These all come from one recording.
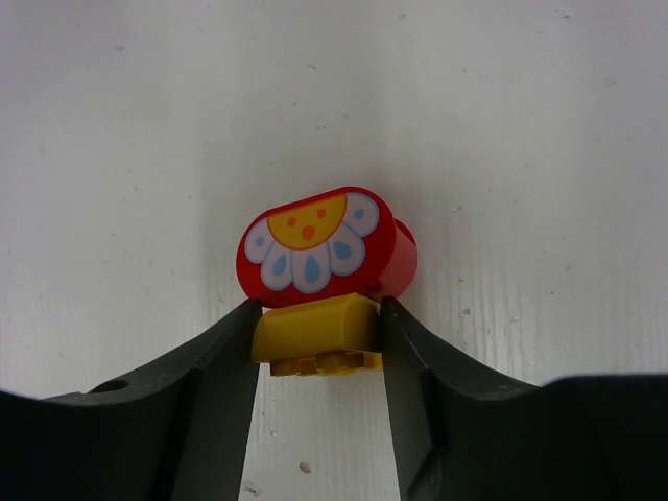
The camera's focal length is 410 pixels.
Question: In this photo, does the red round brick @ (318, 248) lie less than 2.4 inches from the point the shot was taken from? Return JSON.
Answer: {"value": false}

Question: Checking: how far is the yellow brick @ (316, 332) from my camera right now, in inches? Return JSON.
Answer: {"value_in": 4.9}

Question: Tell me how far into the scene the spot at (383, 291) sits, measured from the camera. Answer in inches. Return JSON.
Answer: {"value_in": 5.6}

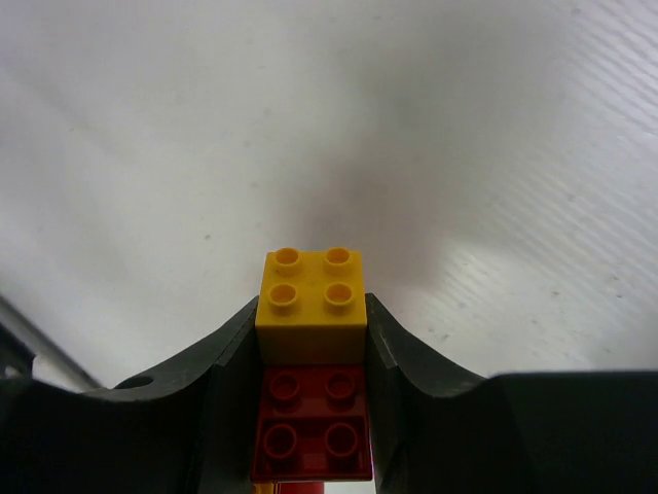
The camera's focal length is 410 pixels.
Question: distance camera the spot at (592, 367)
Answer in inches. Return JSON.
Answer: {"value_in": 6.4}

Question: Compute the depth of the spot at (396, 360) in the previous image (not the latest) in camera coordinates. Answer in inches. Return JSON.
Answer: {"value_in": 4.2}

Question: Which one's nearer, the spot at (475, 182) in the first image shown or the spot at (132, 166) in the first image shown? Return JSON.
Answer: {"value": "spot at (475, 182) in the first image shown"}

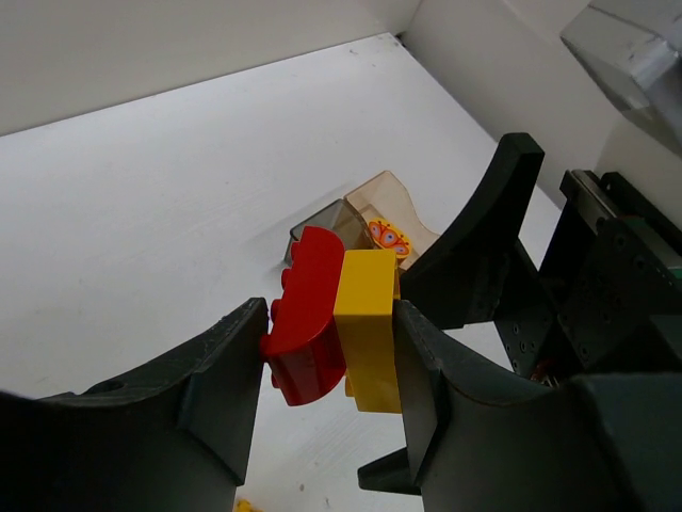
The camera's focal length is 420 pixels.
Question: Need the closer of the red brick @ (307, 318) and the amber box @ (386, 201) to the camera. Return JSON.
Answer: {"value": "red brick"}

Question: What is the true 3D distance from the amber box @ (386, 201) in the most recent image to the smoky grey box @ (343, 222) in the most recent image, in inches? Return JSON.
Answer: {"value_in": 3.0}

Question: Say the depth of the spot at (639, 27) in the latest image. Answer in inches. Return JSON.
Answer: {"value_in": 3.9}

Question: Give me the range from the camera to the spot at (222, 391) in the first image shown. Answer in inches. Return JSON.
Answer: {"value_in": 3.7}

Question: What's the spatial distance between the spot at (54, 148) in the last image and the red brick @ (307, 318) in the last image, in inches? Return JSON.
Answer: {"value_in": 18.8}

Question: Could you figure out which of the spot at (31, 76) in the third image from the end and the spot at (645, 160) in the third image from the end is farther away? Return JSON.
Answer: {"value": "spot at (31, 76) in the third image from the end"}

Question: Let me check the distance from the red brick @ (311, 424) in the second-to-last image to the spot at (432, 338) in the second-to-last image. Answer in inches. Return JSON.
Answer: {"value_in": 3.6}

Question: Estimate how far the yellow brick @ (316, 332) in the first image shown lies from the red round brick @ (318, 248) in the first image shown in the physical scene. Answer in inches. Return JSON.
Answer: {"value_in": 1.2}

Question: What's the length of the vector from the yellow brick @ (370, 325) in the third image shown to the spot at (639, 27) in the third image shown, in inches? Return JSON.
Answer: {"value_in": 4.1}

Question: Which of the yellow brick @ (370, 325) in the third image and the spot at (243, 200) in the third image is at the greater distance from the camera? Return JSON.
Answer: {"value": "spot at (243, 200) in the third image"}

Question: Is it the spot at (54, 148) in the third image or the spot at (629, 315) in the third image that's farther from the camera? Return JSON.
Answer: {"value": "spot at (54, 148) in the third image"}

